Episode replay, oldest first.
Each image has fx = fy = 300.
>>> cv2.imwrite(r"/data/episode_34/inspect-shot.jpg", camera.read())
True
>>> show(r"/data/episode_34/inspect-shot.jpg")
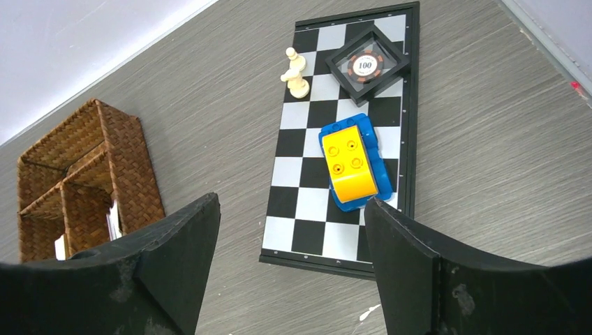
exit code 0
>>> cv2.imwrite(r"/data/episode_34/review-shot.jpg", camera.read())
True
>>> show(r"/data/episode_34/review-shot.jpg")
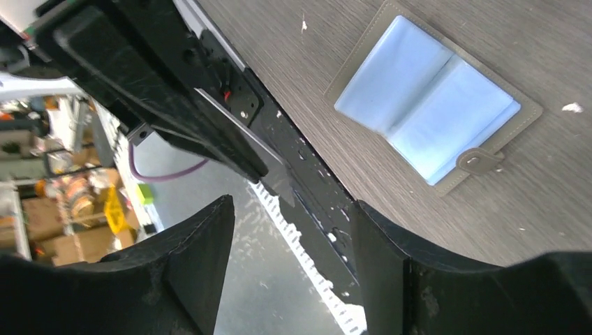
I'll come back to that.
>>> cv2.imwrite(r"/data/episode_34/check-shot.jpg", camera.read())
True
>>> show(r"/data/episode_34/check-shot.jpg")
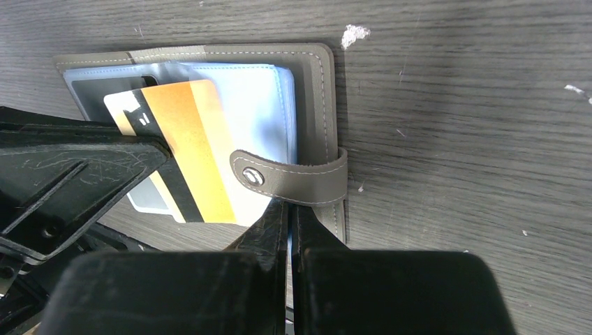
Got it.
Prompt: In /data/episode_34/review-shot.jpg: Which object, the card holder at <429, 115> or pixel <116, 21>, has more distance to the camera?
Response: The card holder at <429, 115> is farther.

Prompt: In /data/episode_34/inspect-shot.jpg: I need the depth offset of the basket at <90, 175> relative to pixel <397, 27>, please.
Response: Something like 90mm.

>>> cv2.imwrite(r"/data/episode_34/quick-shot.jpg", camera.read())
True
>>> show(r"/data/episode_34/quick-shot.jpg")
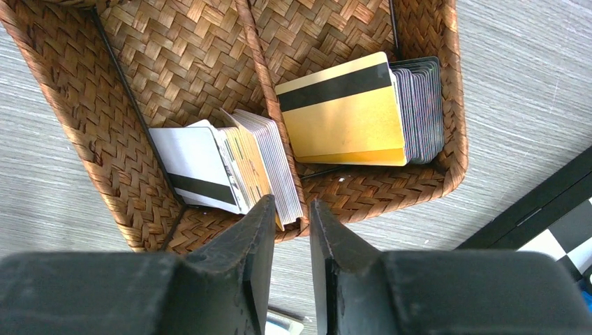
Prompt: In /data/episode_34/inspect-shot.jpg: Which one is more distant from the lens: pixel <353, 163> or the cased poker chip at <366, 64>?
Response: The cased poker chip at <366, 64>, I'd say.

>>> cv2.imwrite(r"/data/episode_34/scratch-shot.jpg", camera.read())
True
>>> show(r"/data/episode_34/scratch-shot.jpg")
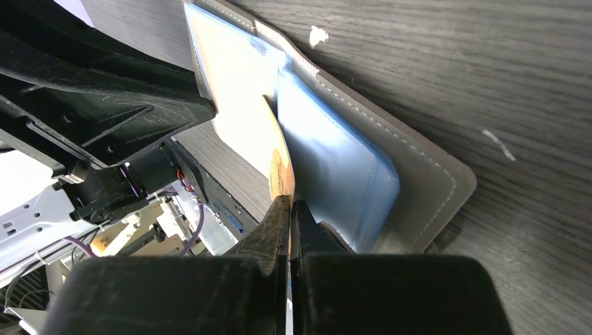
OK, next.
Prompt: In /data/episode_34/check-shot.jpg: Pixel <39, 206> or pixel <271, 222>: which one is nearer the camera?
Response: It looks like pixel <271, 222> is nearer.

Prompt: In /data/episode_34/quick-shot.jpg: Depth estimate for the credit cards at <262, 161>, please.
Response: 152mm from the camera.

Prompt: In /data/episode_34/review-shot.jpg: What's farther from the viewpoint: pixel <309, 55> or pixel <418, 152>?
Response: Pixel <309, 55> is more distant.

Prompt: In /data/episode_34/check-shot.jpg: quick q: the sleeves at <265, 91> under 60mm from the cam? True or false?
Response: false

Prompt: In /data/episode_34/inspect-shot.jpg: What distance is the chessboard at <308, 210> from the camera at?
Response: Depth: 333mm.

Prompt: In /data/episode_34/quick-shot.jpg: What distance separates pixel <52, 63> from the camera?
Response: Maybe 138mm.

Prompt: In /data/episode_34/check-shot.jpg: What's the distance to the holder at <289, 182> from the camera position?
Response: 118mm from the camera.

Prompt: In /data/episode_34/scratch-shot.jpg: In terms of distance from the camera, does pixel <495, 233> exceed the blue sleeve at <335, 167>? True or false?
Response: false

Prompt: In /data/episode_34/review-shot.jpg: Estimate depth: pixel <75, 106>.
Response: It's 1108mm away.

